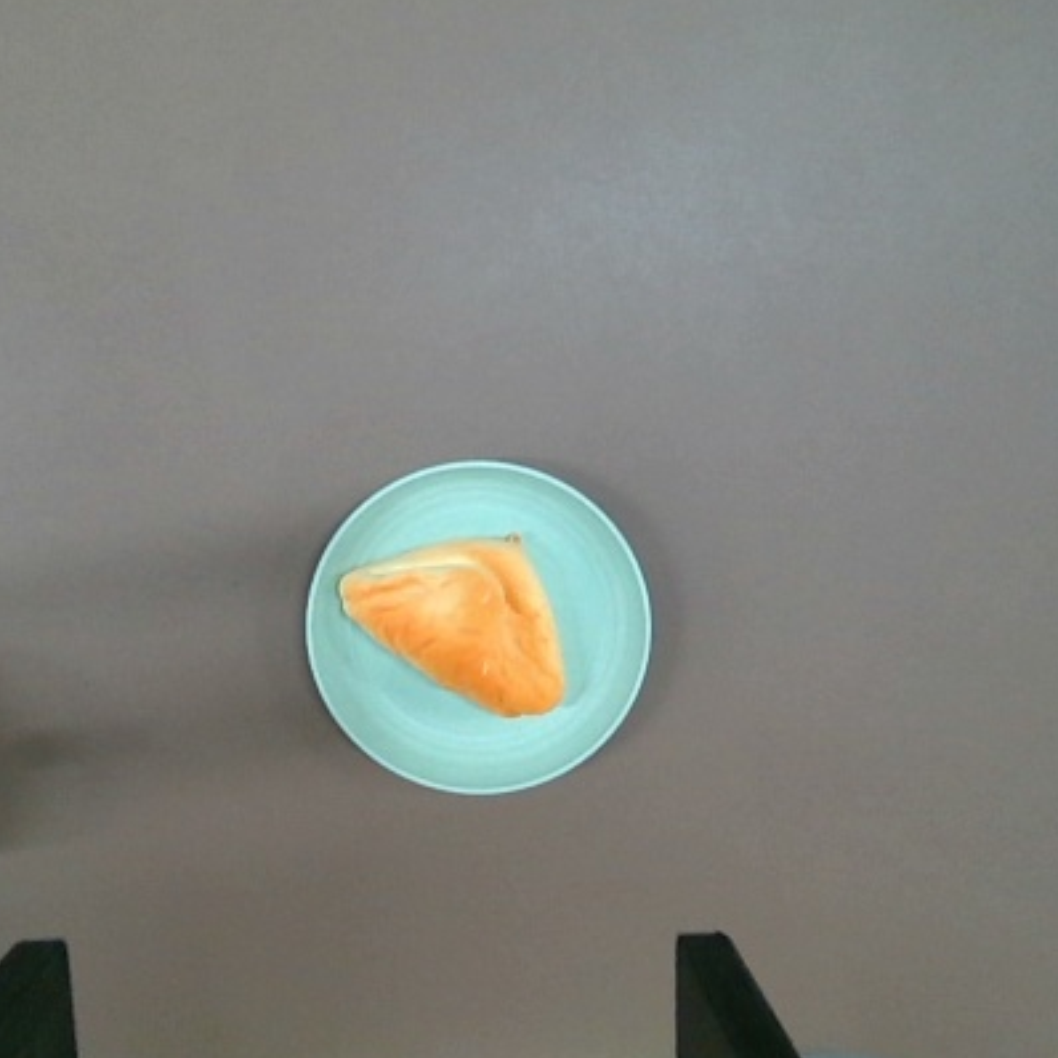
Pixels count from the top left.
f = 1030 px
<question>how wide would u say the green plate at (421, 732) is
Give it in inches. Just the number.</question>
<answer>7.9</answer>
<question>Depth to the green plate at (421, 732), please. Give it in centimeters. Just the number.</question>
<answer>62.1</answer>
